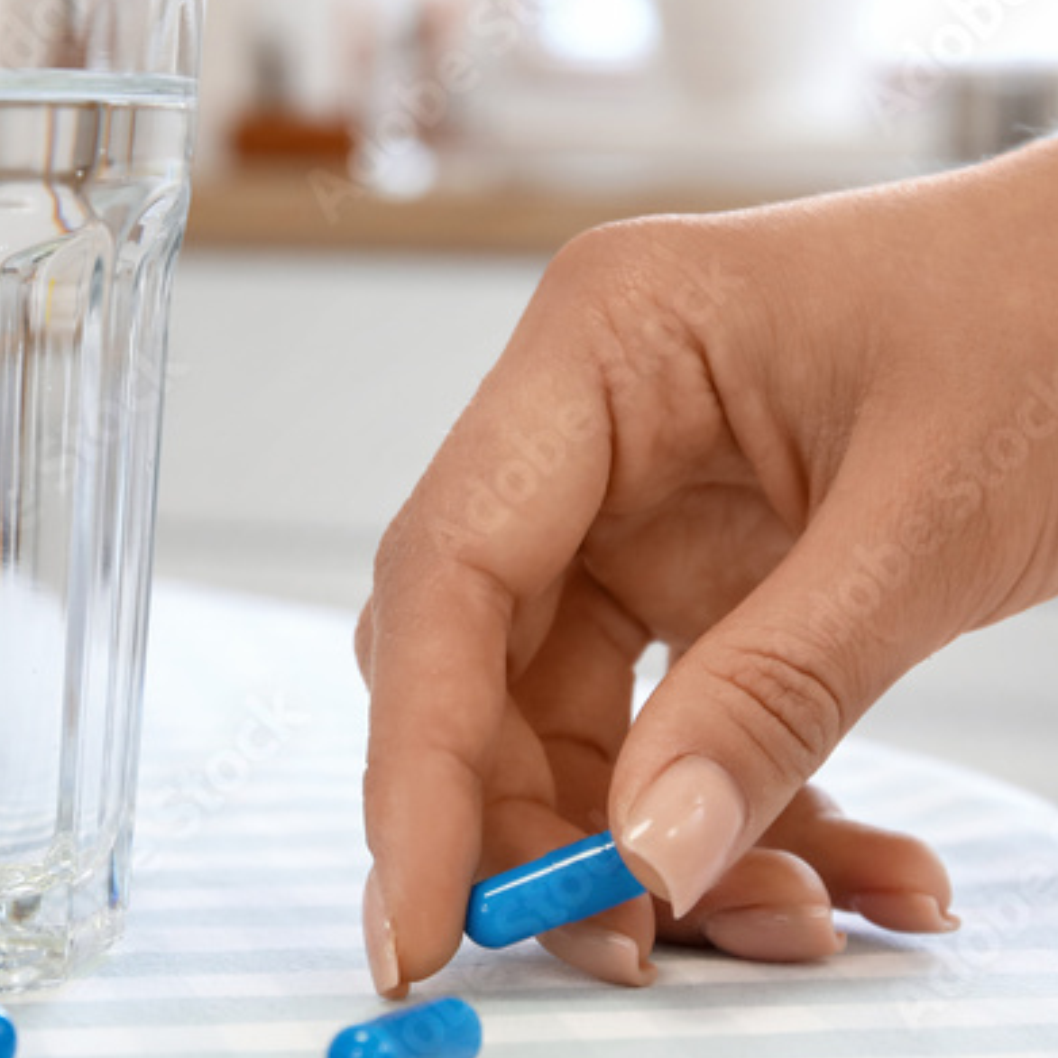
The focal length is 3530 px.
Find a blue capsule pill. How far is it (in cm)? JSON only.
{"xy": [550, 894], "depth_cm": 42.8}
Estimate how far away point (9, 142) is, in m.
0.423
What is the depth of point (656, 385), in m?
0.481
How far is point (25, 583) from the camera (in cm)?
43.8
